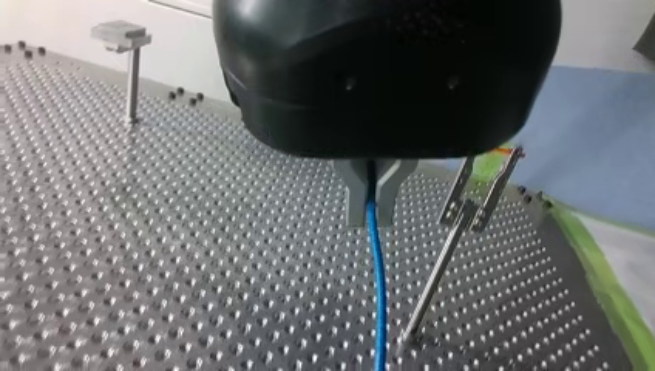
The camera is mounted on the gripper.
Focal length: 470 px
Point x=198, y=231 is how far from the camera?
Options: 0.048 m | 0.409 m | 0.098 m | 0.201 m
0.409 m
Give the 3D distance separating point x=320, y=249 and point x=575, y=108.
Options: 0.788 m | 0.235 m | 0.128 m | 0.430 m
0.788 m
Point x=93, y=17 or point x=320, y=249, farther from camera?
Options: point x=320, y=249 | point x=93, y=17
point x=93, y=17
